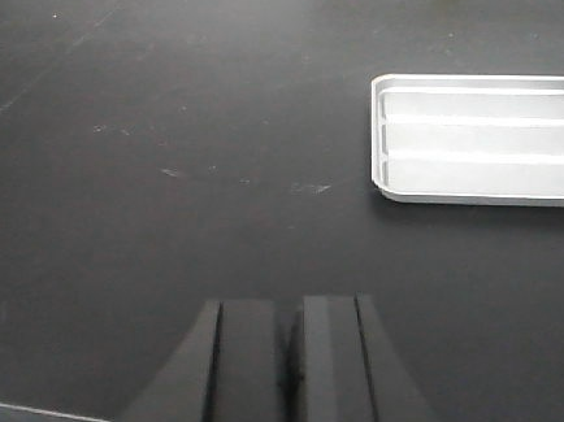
Q1. nearer the camera? the spot at pixel 34,325 or the spot at pixel 90,56
Reply in plain English.
A1. Comparing the spot at pixel 34,325 with the spot at pixel 90,56, the nearer to the camera is the spot at pixel 34,325.

Q2. Camera distance of the spot at pixel 480,70? Round it. Reply in plain English.
A2. From the look of it, the spot at pixel 480,70 is 53 cm from the camera.

Q3. how far is the spot at pixel 90,56 from the spot at pixel 190,296 in real life
Round it. Reply in plain English.
A3. The estimated distance from the spot at pixel 90,56 to the spot at pixel 190,296 is 33 cm.

Q4. How far is the spot at pixel 98,27 from me, looking through this camera? Round it. Reply in plain English.
A4. The camera is separated from the spot at pixel 98,27 by 64 cm.

